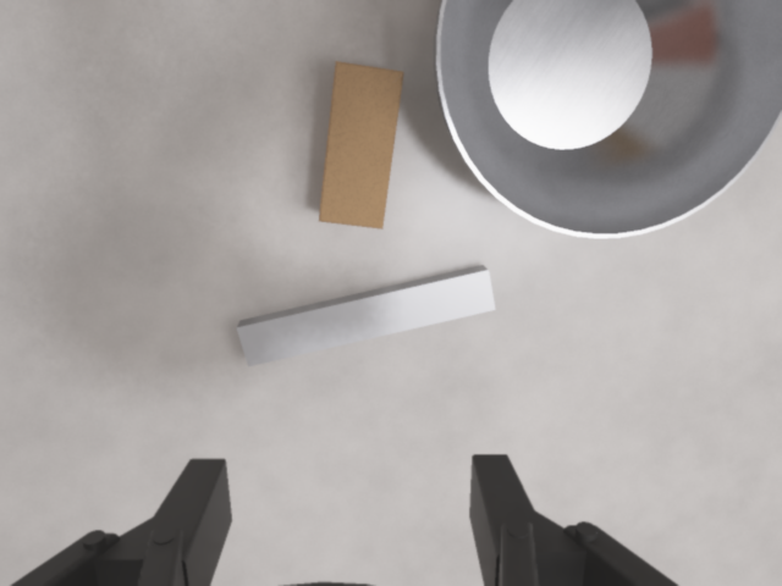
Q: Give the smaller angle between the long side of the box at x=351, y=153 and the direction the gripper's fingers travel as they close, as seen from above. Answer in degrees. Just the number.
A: 82
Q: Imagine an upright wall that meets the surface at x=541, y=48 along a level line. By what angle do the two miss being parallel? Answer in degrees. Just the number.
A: 90
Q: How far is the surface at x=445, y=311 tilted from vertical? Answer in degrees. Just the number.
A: 90
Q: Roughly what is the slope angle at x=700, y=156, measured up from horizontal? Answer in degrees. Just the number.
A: 66
